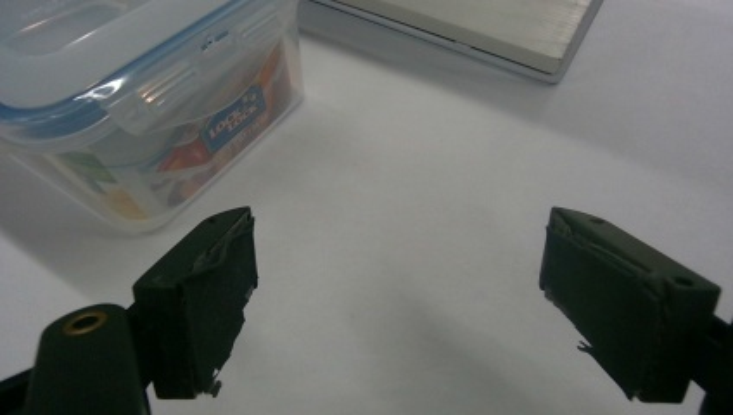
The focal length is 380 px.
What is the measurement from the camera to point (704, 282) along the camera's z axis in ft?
0.205

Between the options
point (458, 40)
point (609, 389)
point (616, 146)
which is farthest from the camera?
point (458, 40)

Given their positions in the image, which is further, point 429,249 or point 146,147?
point 429,249

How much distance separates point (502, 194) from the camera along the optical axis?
0.168 meters

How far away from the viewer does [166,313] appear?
0.208 ft

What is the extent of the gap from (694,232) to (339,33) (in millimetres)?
210

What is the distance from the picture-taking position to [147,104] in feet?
0.397

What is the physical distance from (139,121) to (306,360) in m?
0.096

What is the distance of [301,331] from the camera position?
0.133 m

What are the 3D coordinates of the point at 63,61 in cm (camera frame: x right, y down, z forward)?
(-17.0, -8.2, 21.0)

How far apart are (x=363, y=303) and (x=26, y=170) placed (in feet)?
0.543

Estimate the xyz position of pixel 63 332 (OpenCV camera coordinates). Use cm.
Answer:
(-4.8, 2.0, 5.9)

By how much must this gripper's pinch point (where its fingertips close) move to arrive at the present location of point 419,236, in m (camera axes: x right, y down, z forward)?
(0.013, 0.005, 0.043)

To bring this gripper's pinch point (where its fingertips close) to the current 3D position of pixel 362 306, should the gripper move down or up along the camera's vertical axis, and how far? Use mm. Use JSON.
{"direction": "down", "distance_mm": 30}

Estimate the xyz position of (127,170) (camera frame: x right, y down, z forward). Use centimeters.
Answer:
(-8.3, -1.3, 13.0)

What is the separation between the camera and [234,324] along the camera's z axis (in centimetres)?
8.0

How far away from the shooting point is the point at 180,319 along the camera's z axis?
0.209 ft

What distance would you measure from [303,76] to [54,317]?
0.156 m

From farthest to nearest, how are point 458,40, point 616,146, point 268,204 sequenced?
point 458,40
point 616,146
point 268,204

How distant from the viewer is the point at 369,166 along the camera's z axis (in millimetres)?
175

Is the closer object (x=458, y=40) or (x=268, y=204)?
(x=268, y=204)

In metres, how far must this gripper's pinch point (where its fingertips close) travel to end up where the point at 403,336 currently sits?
0.044

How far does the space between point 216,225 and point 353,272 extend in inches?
2.81

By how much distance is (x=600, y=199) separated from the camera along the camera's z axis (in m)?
0.168

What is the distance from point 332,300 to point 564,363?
0.275ft

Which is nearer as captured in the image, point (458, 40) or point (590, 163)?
point (590, 163)

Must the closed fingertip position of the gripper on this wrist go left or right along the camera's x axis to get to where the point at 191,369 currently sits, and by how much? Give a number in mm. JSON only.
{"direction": "left", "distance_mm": 40}
